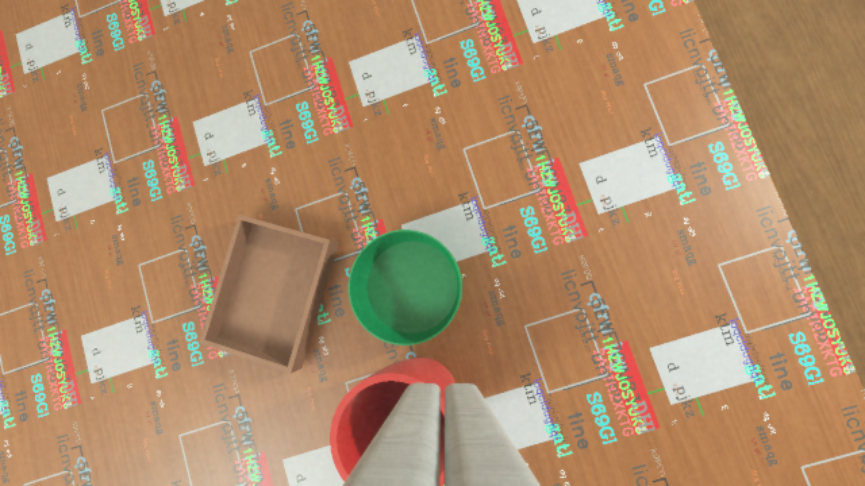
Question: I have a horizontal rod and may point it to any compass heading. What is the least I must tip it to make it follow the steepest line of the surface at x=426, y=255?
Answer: 0°

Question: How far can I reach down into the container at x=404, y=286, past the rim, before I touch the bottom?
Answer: 0.036m

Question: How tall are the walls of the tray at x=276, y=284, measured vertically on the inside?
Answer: 0.020m

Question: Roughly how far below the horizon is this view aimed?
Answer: 81°

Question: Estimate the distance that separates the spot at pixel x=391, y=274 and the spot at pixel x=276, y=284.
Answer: 0.112m

